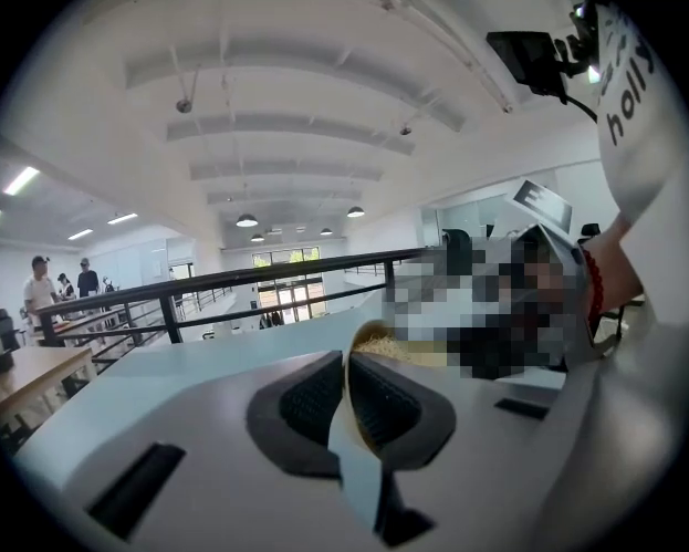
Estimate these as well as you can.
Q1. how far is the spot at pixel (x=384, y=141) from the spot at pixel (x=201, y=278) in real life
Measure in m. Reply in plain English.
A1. Around 3.80 m, point to point.

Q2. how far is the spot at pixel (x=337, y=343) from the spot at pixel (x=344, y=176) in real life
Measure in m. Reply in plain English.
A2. Around 4.41 m, point to point.

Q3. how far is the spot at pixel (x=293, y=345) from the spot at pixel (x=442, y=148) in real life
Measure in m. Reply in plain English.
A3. Around 4.56 m, point to point.

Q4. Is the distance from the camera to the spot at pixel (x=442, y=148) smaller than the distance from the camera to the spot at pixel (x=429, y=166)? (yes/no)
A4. Yes

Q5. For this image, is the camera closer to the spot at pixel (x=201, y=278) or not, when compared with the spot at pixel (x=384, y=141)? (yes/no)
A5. Yes

